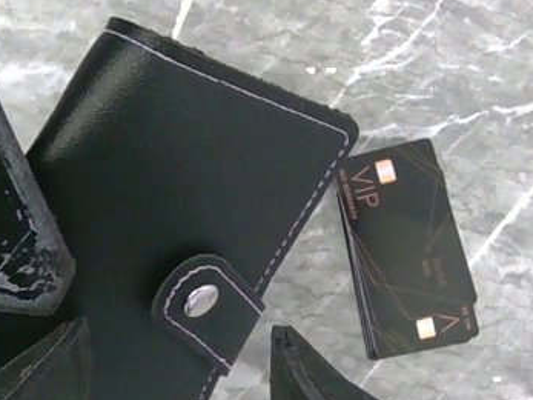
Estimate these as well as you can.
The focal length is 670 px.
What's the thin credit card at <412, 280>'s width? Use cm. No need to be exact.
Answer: Approximately 6 centimeters
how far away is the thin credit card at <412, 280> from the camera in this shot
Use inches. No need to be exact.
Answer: Approximately 13 inches
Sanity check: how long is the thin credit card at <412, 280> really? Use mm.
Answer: Approximately 99 millimeters
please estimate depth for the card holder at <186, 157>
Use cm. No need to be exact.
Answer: Approximately 14 centimeters
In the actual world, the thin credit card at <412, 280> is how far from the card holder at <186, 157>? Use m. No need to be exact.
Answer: Approximately 0.22 meters
